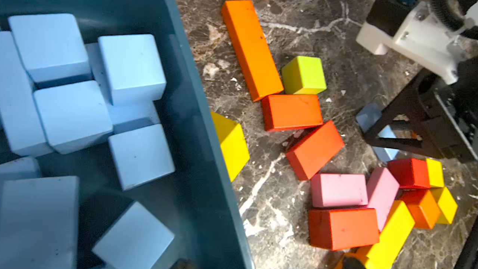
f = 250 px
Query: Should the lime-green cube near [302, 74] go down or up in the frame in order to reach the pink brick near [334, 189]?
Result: Down.
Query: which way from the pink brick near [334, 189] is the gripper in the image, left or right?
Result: Left.
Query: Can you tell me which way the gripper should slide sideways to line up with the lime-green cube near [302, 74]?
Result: Right.
